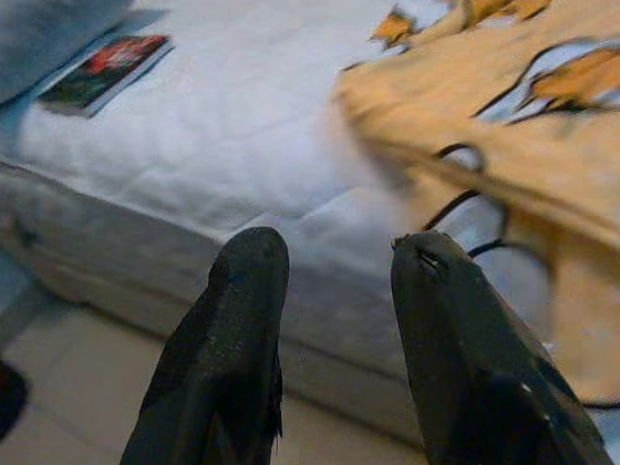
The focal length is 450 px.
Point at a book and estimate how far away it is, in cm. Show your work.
Location: (123, 61)
Opposite edges: (58, 112), (151, 35)
Size in the image = √((151 − 58)² + (112 − 35)²) = 121 px
True size ≈ 20.2 cm
Distance = focal length × true size / size in the image = 450 × 20.2 / 121 = 75.1 cm
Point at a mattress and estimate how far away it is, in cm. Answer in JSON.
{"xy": [228, 141], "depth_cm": 53.6}
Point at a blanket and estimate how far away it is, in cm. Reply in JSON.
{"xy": [509, 102], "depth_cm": 41.0}
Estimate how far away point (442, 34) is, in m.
0.53
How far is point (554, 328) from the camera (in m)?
0.33
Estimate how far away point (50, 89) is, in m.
0.73
